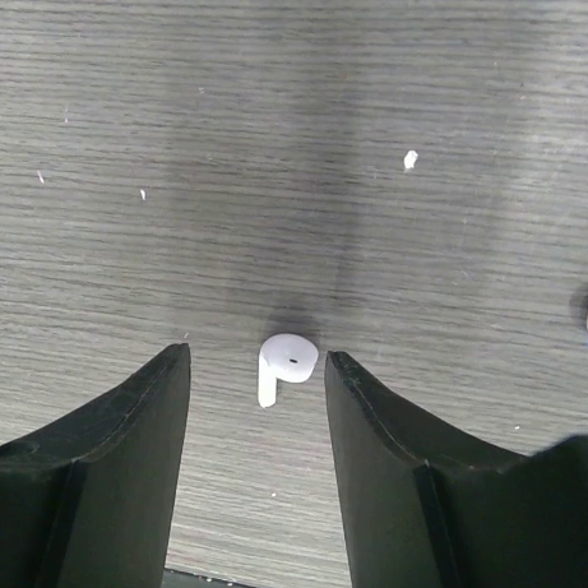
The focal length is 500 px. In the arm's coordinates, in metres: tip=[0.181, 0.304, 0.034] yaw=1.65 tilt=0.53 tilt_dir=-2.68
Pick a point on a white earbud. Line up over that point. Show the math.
White earbud: at (290, 356)
Spot straight below the gripper: (263, 348)
Error right in the picture ≈ 0.009 m
Error up in the picture ≈ -0.002 m
Picture right, in the arm's axes = (cos(yaw), sin(yaw)) = (cos(1.65), sin(1.65)) = (-0.079, 0.997)
Picture up, in the arm's axes = (-sin(yaw), cos(yaw)) = (-0.997, -0.079)
Move = error right × picture right + error up × picture up = 0.009 × (-0.079, 0.997) + (-0.002) × (-0.997, -0.079) = (0.001, 0.009) m
Goal = tip + move = (0.181, 0.304) + (0.001, 0.009) = (0.182, 0.313) m
Distance to move = √(0.001² + 0.009²) = 0.009 m
Lined up to begin with (within 0.02 m)? 0.009 < 0.02, so yes
